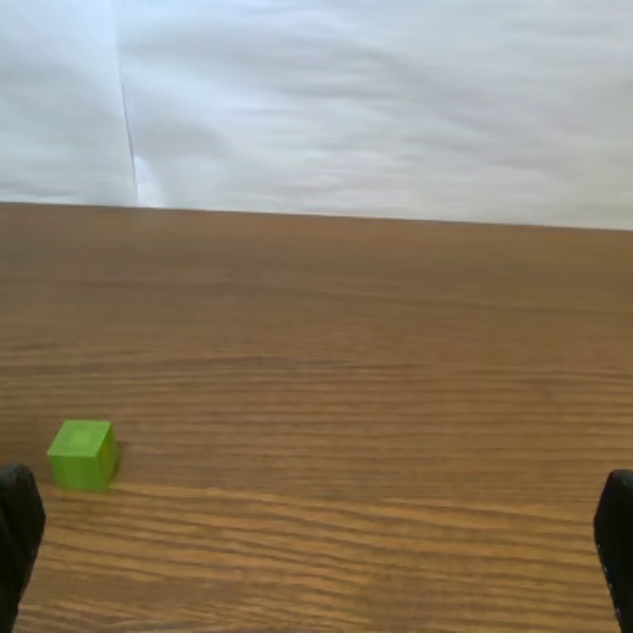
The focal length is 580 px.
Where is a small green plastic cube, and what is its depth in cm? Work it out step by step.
Position in the image: (81, 451)
Endpoints: (48, 455), (116, 455)
Apparent size = 116 − 48 = 68 px
Physical size ≈ 3.5 cm
Depth = focal length × physical size / apparent size = 580 × 3.5 / 68 = 29.9 cm
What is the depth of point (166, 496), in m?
0.310
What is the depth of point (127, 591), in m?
0.262
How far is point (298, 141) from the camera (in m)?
0.603
